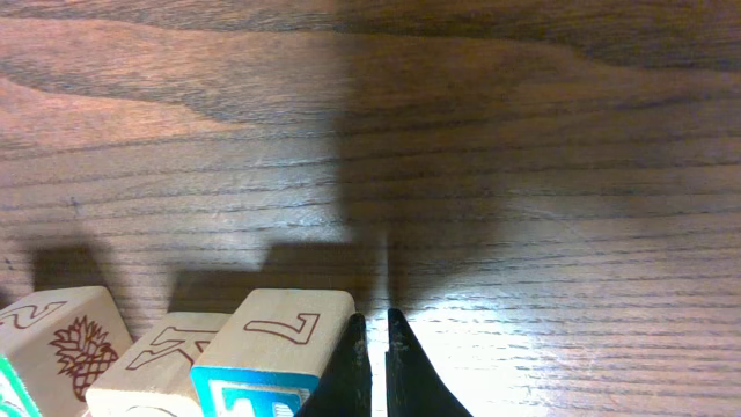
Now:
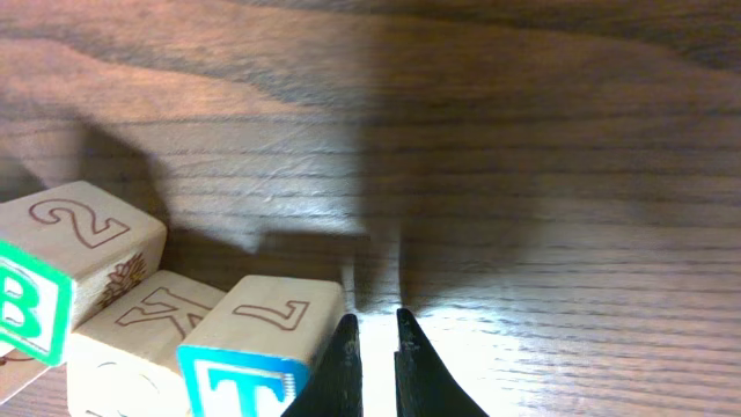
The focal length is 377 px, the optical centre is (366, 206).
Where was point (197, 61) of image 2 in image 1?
[132, 86]
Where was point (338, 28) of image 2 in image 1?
[262, 46]
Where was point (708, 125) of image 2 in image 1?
[618, 119]
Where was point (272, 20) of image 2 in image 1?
[198, 42]
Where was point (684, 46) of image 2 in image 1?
[587, 46]
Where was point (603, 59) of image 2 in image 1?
[514, 61]
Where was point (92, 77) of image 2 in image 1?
[33, 106]
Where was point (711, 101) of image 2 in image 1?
[618, 96]
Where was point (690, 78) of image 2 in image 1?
[597, 75]
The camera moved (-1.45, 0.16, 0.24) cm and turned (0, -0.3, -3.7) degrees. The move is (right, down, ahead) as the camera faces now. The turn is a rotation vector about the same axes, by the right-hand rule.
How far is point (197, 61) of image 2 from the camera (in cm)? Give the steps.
In image 1: (132, 86)
Lens distortion: small
With the camera's turn undone = (132, 86) rotated by (0, 0.3, 3.7) degrees = (143, 72)
Parallax in x = 143 - 197 = -54 px
Pixels from centre = 143 - 366 = -223 px
Depth = (focal length * move right - pixels from centre * move ahead) / parallax = (377 * (-1.45) - (-223) * 0.24) / (-54) = (-546.65 - (-53.52)) / (-54) = -493.13 / (-54) = 9.1 cm
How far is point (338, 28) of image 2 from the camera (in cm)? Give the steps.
In image 1: (262, 46)
Lens distortion: small
With the camera's turn undone = (262, 46) rotated by (0, 0.3, 3.7) degrees = (275, 40)
Parallax in x = 275 - 338 = -63 px
Pixels from centre = 275 - 366 = -91 px
Depth = (focal length * move right - pixels from centre * move ahead) / parallax = (377 * (-1.45) - (-91) * 0.24) / (-63) = (-546.65 - (-21.84)) / (-63) = -524.81 / (-63) = 8.3 cm
